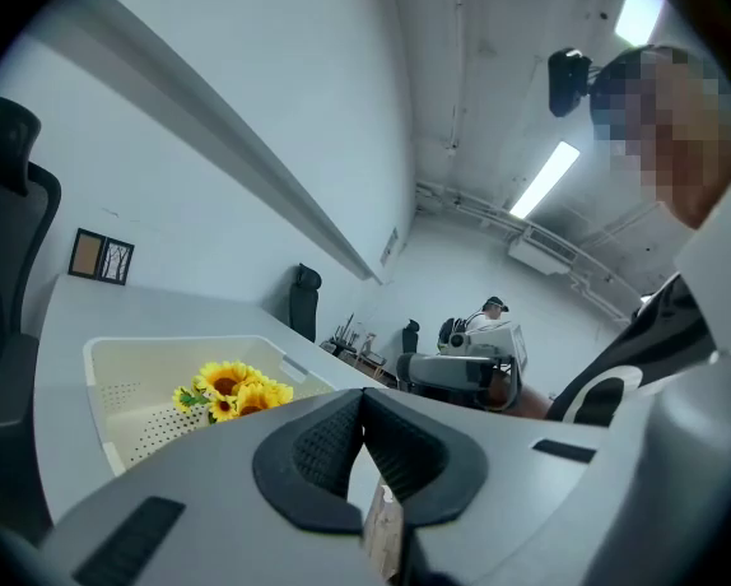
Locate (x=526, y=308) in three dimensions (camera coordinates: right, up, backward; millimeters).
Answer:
(2769, -249, -2737)

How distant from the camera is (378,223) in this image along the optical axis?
205.0cm

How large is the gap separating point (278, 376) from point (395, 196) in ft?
7.521

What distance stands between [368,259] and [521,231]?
8.179 ft

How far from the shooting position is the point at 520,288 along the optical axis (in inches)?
110.91

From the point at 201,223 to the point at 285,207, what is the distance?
19.72 inches

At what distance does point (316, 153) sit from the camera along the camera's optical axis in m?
0.871

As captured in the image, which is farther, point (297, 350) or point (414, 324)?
point (414, 324)

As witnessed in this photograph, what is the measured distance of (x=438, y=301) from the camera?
3122mm

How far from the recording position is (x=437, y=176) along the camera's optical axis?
7.795 ft

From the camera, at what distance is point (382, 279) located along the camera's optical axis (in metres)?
3.103

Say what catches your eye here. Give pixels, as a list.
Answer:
- flowers (232, 390)
- basket (147, 350)

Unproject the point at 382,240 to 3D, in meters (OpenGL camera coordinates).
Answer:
(0.218, 0.674, -2.391)

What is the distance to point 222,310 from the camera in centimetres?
77.0

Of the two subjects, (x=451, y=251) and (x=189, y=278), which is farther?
(x=451, y=251)

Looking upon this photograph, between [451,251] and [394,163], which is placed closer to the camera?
[394,163]

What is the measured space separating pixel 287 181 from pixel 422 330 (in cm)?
287.0

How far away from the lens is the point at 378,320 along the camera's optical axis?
10.810 ft
